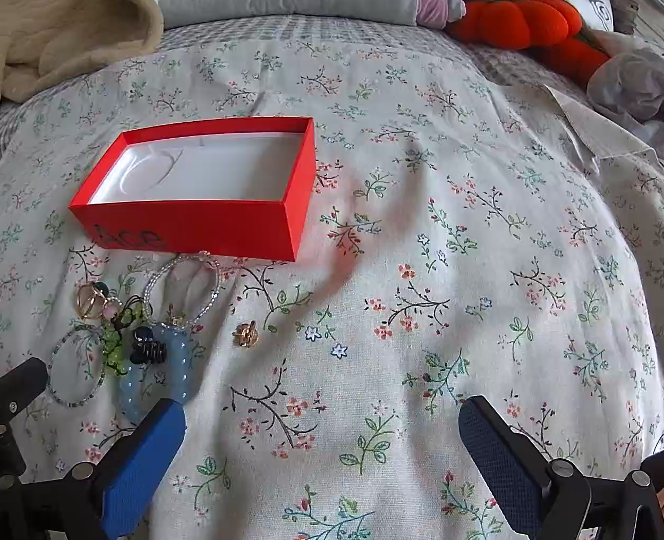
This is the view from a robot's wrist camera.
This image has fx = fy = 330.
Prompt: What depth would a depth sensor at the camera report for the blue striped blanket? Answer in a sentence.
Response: I don't see the blue striped blanket anywhere in the frame.

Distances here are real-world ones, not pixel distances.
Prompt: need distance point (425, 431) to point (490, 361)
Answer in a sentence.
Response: The distance from point (425, 431) to point (490, 361) is 63 millimetres.

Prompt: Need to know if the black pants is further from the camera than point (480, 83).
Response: This photo doesn't show any black pants.

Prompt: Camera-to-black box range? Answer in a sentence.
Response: I don't see the black box anywhere in the frame.

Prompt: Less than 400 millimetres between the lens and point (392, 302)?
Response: yes

